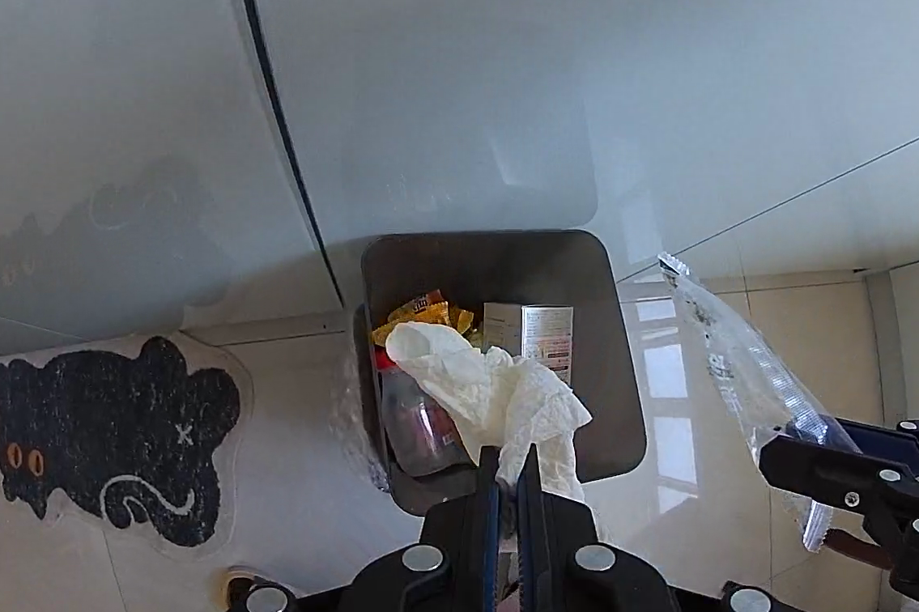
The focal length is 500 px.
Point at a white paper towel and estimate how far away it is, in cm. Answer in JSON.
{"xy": [502, 400], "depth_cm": 12.7}
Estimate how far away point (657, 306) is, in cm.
83.0
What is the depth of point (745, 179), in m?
0.319
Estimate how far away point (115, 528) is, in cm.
55.3
